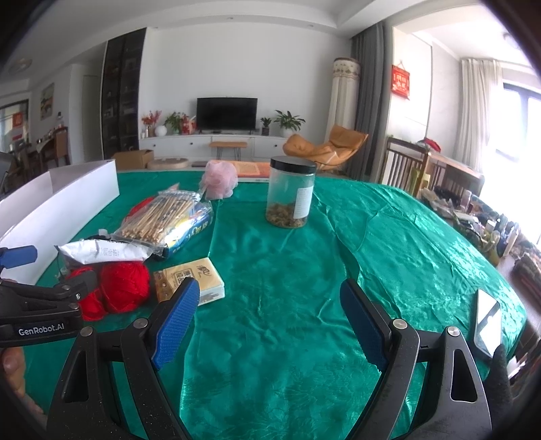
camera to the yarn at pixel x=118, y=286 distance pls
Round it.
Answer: About 6in
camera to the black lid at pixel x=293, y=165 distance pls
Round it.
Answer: About 12in
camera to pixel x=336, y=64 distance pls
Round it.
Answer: About 81in
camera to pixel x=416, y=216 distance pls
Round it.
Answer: About 19in
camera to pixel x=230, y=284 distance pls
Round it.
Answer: About 9in
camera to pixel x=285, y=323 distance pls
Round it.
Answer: About 8in
